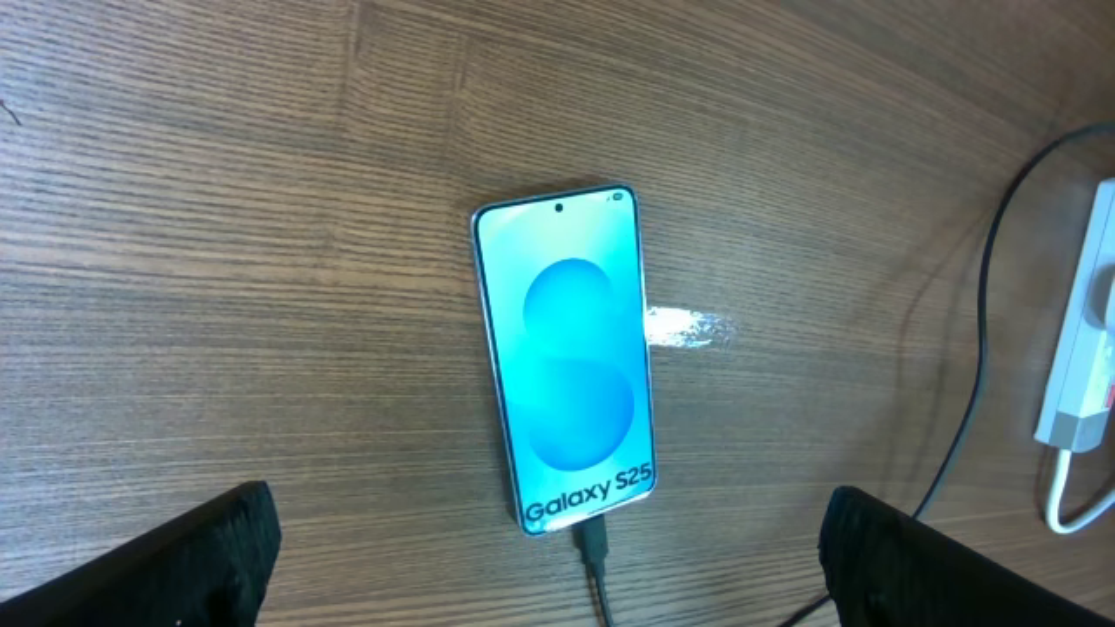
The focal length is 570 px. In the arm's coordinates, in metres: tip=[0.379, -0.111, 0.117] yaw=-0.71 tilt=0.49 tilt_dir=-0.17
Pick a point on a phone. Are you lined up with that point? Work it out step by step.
Phone: at (560, 251)
Where the gripper would land: (408, 335)
Offset right in the picture ≈ 0.058 m
Offset up in the picture ≈ 0.031 m
Picture right, in the arm's axes = (cos(yaw), sin(yaw)) = (cos(-0.71), sin(-0.71)) = (0.758, -0.652)
Picture up, in the arm's axes = (-sin(yaw), cos(yaw)) = (0.652, 0.758)
Move = offset right · picture right + offset up · picture up = 0.058 · (0.758, -0.652) + 0.031 · (0.652, 0.758) = (0.064, -0.014) m
Target = tip + move = (0.379, -0.111) + (0.064, -0.014) = (0.443, -0.125) m
Length of the move = √(0.064² + (-0.014)²) = 0.066 m
Lined up (within 0.02 m)? 0.066 ≥ 0.02, so no
